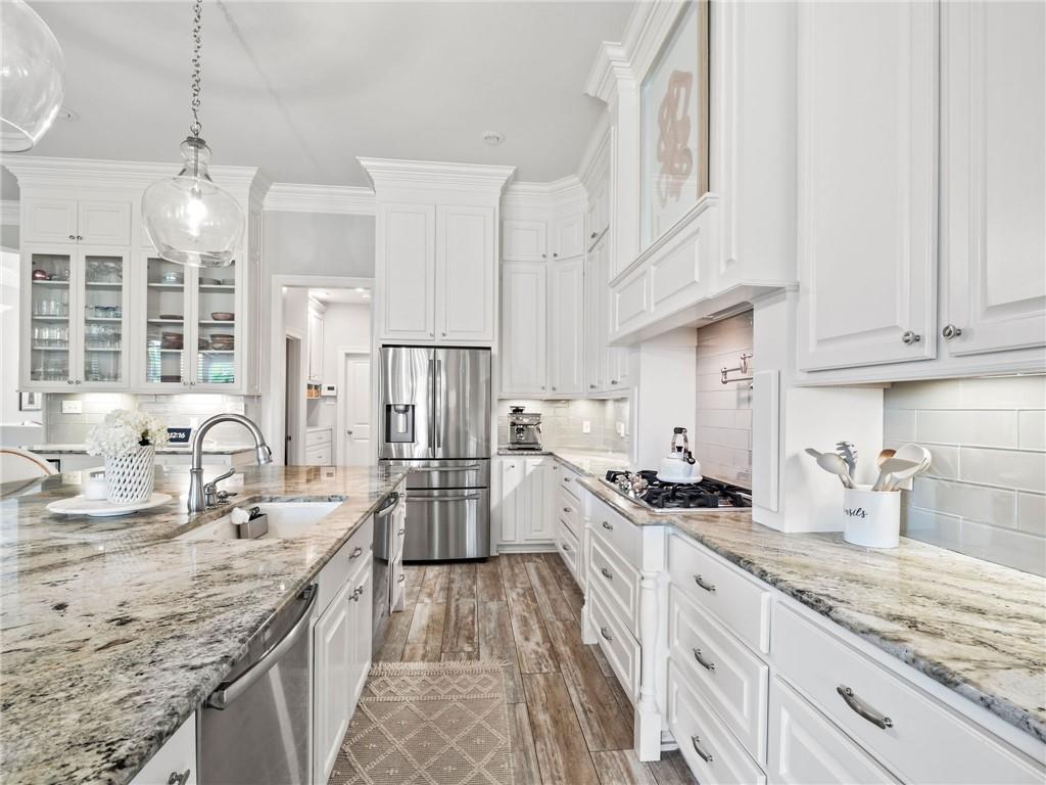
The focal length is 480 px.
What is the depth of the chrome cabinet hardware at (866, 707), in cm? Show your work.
Edge pixels: (836, 687), (890, 728)
Actual size ≈ 13.2 cm
Size in the image = √((890 − 836)² + (728 − 687)²) = 68 px
Depth = focal length × actual size ÷ size in the image = 480 × 13.2 ÷ 68 = 93.2 cm
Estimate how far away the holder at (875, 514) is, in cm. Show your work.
Edge pixels: (872, 489), (872, 548)
Actual size ≈ 18.7 cm
Size in the image = 548 − 489 = 59 px
Depth = focal length × actual size ÷ size in the image = 480 × 18.7 ÷ 59 = 152.1 cm
